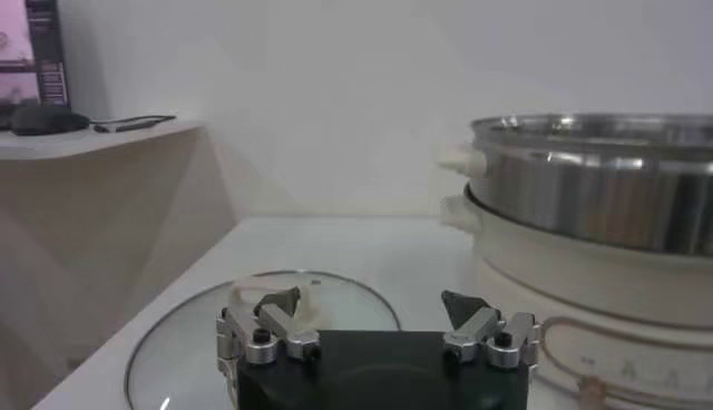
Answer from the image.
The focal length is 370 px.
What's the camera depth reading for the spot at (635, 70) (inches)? 25.2 inches
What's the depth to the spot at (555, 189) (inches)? 10.9 inches
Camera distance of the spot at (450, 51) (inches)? 26.1 inches
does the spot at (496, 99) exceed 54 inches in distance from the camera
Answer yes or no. no
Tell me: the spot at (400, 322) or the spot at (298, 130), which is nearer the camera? the spot at (400, 322)
